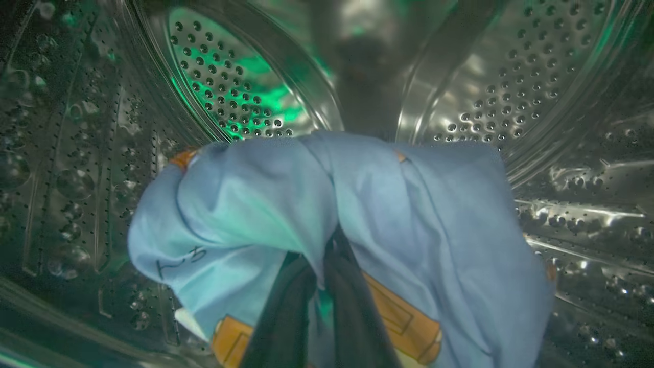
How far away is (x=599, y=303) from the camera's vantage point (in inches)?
6.93

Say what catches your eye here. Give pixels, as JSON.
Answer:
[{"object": "clothes", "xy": [409, 204]}]

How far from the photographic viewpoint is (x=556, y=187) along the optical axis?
23.4cm

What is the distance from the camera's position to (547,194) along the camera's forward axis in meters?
0.24

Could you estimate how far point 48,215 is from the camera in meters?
0.17
